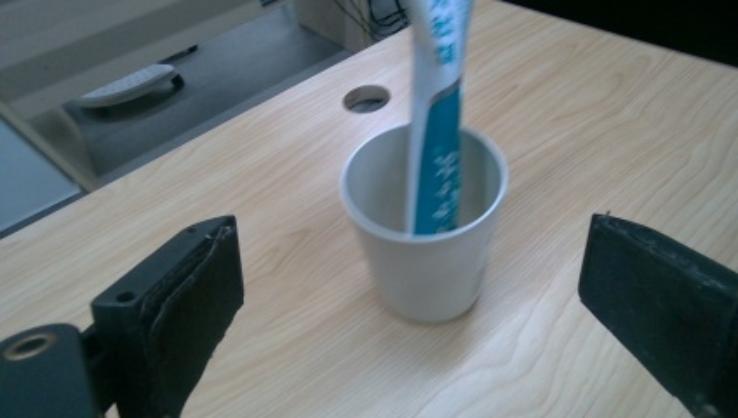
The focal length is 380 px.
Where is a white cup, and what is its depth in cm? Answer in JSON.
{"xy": [427, 267], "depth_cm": 17.6}
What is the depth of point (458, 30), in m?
0.146
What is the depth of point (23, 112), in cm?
106.3
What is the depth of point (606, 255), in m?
0.084
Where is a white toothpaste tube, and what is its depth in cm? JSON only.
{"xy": [427, 187], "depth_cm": 17.8}
